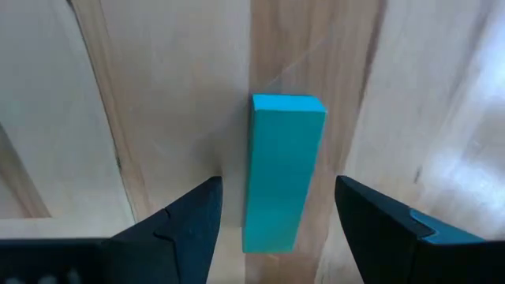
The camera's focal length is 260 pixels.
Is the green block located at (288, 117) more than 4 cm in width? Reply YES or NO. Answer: NO.
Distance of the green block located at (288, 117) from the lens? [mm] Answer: That's 85 mm.
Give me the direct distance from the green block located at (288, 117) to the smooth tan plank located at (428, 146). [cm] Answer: I get 7.6 cm.
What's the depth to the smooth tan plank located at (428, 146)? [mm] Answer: Somewhere near 117 mm.
